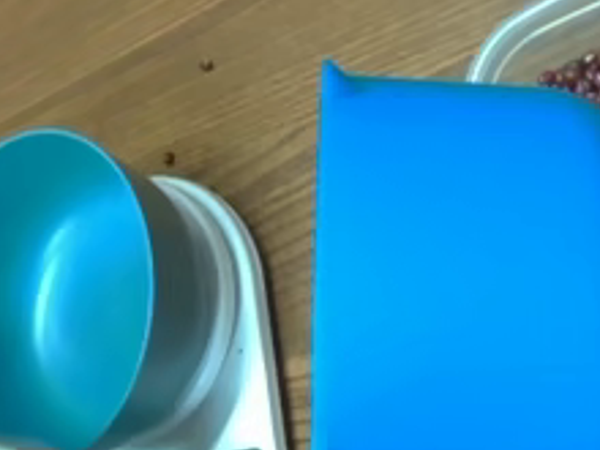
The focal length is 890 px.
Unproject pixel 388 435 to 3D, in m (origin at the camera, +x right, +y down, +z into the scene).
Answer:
(0.009, 0.022, 0.090)

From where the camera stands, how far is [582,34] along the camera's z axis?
0.351 metres

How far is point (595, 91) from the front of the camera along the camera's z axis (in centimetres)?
35.8

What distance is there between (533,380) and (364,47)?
39.4 cm

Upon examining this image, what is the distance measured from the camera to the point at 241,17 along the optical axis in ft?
1.706

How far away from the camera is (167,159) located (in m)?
0.531

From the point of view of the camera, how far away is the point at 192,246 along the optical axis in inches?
16.90

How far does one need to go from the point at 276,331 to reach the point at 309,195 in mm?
74

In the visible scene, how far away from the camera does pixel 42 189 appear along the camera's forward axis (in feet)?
1.567

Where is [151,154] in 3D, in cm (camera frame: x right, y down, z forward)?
(-8.8, -4.2, 53.9)

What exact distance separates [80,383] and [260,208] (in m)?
0.135

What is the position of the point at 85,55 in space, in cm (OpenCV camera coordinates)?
(-13.7, -10.8, 58.7)

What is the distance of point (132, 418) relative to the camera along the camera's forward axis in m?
0.395

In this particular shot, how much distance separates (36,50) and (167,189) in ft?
0.666

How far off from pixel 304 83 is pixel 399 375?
407mm

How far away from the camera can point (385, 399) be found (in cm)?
9.0

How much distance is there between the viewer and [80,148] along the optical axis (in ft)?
1.419
